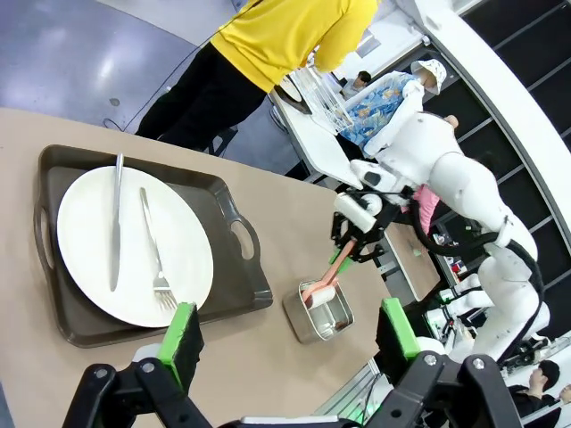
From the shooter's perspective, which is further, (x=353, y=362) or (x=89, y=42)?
(x=89, y=42)

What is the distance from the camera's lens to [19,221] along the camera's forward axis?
30.8cm

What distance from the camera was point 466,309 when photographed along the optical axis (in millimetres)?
1790

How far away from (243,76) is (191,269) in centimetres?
83.7

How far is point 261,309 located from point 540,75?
4.452 metres

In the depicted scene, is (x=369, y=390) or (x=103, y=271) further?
(x=369, y=390)

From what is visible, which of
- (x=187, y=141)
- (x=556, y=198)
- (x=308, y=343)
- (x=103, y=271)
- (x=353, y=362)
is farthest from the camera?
(x=556, y=198)

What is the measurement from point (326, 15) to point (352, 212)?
2.593 ft

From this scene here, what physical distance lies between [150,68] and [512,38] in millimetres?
4301

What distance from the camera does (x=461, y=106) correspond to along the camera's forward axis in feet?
11.736

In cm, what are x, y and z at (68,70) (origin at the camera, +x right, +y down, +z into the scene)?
(-135.1, -92.4, 155.3)

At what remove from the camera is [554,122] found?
284.0cm

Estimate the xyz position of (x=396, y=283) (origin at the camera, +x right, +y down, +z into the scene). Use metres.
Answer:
(0.749, 0.430, 2.058)

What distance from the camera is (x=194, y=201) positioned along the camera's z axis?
59.5cm

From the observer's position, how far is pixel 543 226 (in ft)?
10.120

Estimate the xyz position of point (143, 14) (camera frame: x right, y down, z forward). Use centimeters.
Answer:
(-134.6, -194.3, 244.6)

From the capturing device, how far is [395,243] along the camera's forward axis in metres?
2.081

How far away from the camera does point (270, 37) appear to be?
0.994 m

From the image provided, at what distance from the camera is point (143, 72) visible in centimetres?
215.7

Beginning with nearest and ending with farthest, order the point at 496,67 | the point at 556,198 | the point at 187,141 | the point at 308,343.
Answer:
the point at 308,343, the point at 187,141, the point at 556,198, the point at 496,67

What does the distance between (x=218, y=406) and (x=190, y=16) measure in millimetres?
3458

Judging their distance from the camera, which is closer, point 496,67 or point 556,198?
point 556,198

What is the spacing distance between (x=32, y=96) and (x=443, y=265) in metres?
4.140
